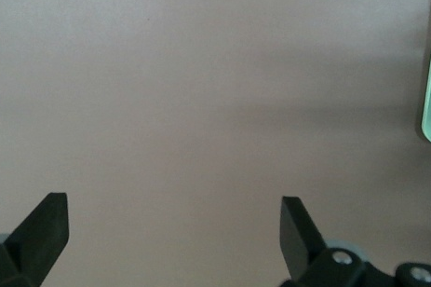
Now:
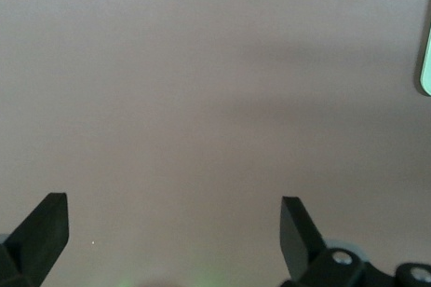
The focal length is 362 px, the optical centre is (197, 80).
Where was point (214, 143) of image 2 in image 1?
[209, 193]
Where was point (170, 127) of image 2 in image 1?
[164, 177]
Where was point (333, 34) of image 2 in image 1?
[328, 82]
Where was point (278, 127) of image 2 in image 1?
[274, 176]
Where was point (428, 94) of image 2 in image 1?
[429, 141]
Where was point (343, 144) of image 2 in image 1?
[342, 193]
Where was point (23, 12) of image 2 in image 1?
[17, 65]
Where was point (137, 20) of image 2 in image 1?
[129, 71]
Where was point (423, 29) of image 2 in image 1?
[419, 75]
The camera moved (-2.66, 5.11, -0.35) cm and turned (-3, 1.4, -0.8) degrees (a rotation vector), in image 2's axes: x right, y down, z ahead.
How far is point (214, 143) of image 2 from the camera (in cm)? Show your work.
Match in image 1: (209, 193)
Lens distortion: small
With the camera's turn undone = (209, 193) rotated by (3, -1.4, 0.8) degrees = (199, 173)
Parallax in y = 173 - 143 = 30 px
Pixels from centre = 173 - 80 = 93 px
Depth = (focal length * move down - pixels from centre * move ahead) / parallax = (362 * 5.11 - 93 * (-0.35)) / 30 = (1849.82 - (-32.55)) / 30 = 1882.37 / 30 = 62.7 cm
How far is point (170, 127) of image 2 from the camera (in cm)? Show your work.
Match in image 1: (164, 177)
Lens distortion: small
With the camera's turn undone = (164, 177) rotated by (3, -1.4, 0.8) degrees = (154, 157)
Parallax in y = 157 - 127 = 30 px
Pixels from centre = 157 - 80 = 77 px
Depth = (focal length * move down - pixels from centre * move ahead) / parallax = (362 * 5.11 - 77 * (-0.35)) / 30 = (1849.82 - (-26.95)) / 30 = 1876.77 / 30 = 62.6 cm
